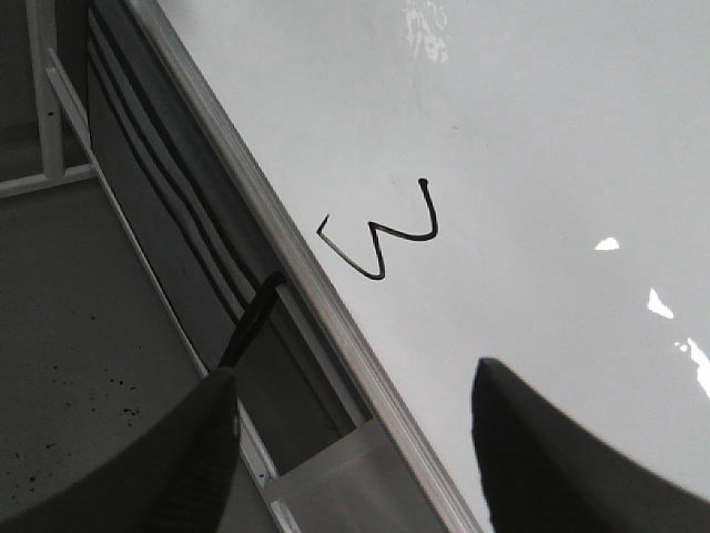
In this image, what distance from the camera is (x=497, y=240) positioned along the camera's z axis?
0.306 meters

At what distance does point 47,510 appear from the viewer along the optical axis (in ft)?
0.216

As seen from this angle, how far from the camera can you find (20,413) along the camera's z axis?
0.974m

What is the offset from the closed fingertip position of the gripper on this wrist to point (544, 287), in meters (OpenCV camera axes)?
(0.099, -0.014, 0.178)

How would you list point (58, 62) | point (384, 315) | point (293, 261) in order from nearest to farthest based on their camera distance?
point (384, 315) < point (293, 261) < point (58, 62)

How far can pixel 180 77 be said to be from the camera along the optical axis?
40.3cm

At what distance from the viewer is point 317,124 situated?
0.357 m

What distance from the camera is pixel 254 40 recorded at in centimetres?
37.8

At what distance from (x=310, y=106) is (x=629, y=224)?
0.676 feet

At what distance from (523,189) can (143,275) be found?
104.6cm

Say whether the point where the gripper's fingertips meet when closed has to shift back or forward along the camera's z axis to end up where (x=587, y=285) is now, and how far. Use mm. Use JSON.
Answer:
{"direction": "forward", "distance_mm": 168}

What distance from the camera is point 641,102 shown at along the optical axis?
274 mm

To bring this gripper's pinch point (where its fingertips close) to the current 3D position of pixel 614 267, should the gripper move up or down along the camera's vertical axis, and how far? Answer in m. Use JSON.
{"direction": "up", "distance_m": 0.026}

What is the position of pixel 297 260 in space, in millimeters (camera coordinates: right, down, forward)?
(-41, 4, 362)

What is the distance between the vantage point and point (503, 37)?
307 millimetres

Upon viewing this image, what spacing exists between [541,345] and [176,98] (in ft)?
1.262

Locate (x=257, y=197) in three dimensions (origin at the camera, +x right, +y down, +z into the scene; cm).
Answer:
(-7.0, -4.0, 37.6)

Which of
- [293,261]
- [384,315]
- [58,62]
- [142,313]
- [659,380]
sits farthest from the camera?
[142,313]

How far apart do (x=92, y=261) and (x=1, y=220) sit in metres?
0.194

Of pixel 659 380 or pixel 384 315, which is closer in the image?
pixel 659 380

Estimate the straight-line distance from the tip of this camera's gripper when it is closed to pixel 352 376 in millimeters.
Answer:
232

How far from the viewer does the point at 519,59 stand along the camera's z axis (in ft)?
0.993

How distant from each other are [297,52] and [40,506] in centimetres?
34.0

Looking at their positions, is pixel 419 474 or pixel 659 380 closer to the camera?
pixel 659 380

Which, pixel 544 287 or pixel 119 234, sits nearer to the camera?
pixel 544 287

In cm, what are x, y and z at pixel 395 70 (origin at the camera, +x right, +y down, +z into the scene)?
(2.2, -11.3, 33.4)

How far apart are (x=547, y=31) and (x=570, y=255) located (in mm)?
122
